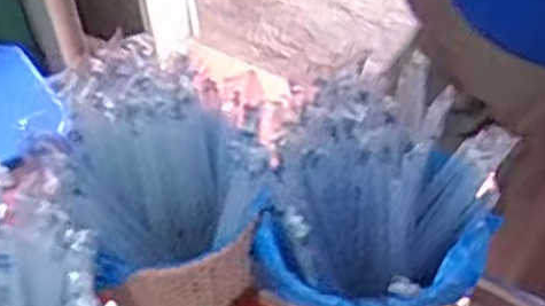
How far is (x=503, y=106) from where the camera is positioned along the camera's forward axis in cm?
141.0

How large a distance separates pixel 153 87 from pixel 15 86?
37.62 inches

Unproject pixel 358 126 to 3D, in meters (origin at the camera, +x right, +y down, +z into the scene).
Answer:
(0.052, -0.016, 0.546)

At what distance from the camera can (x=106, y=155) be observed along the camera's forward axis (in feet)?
1.942

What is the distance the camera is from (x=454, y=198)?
57.6cm

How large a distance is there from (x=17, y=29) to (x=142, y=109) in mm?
1071

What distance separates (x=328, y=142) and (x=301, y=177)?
2.9 centimetres

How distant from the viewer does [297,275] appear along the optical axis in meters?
0.565

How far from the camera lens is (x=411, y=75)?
0.577 metres

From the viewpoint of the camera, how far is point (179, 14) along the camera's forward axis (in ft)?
6.368

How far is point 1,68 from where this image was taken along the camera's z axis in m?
1.466

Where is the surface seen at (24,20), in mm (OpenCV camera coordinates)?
(-417, -223, 1552)

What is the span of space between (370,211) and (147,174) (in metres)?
0.153

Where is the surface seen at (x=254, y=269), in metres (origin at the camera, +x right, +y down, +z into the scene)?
(-0.012, 0.079, 0.612)

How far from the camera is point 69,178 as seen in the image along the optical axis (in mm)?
545

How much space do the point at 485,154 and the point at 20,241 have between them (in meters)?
0.268

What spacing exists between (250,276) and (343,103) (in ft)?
0.471

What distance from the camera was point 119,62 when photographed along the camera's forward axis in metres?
0.598
